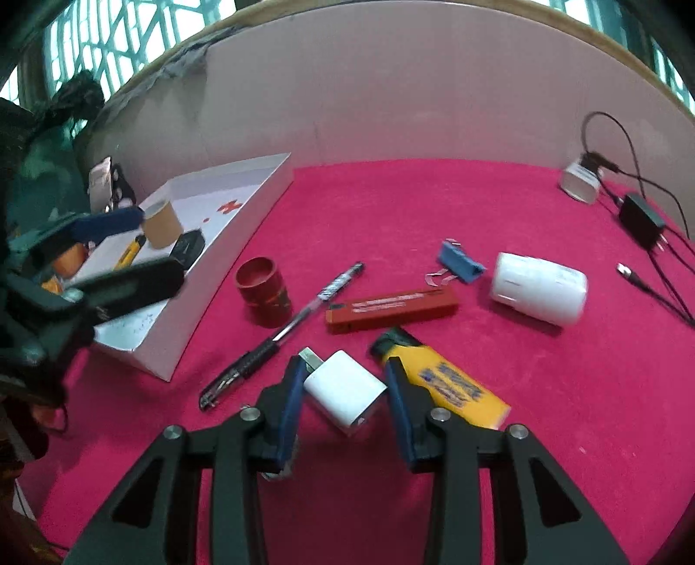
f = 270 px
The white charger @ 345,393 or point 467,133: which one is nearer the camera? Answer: white charger @ 345,393
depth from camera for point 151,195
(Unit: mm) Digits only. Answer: 339
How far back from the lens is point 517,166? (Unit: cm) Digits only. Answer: 30.0
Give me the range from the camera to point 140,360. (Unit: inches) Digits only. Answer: 5.1
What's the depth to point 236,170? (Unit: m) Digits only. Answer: 0.342
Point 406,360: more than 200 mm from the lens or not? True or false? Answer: False.
